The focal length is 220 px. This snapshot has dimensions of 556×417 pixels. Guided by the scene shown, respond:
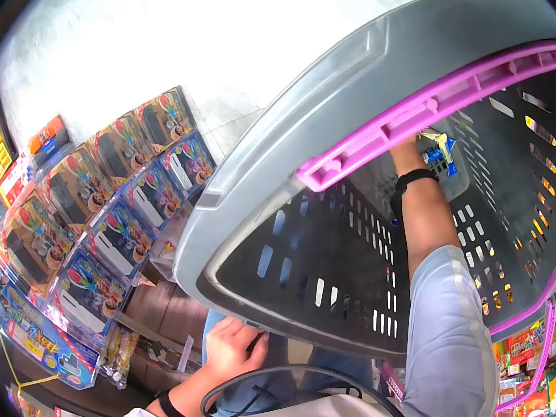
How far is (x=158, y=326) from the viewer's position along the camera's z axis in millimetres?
975

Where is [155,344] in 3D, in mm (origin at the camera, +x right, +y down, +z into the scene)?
(-310, 326, 400)

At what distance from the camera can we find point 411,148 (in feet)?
1.048

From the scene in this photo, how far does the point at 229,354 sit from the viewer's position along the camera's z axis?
0.226m

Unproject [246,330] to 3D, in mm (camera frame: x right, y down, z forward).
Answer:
(-42, 155, 248)

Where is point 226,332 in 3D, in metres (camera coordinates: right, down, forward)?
(-0.068, 0.158, 0.245)

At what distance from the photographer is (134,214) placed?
0.427 metres

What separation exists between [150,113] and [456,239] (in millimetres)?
666

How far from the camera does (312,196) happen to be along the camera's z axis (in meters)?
0.399

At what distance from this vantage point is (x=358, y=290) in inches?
14.19

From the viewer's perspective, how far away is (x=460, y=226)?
445 millimetres

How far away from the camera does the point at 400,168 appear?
32.0 cm

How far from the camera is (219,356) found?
23.0cm

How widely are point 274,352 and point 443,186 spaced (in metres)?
0.574
